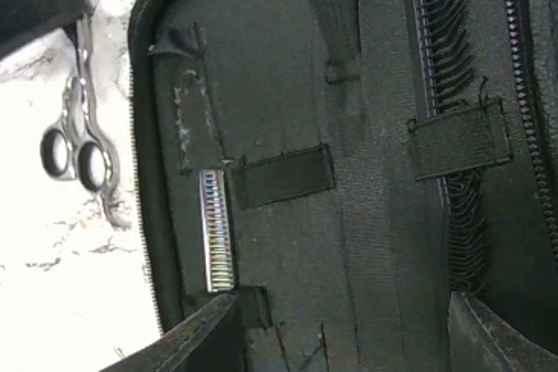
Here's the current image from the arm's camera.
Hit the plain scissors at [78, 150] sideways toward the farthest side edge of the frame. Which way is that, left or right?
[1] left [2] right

[2]

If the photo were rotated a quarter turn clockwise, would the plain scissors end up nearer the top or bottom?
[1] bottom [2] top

[2]

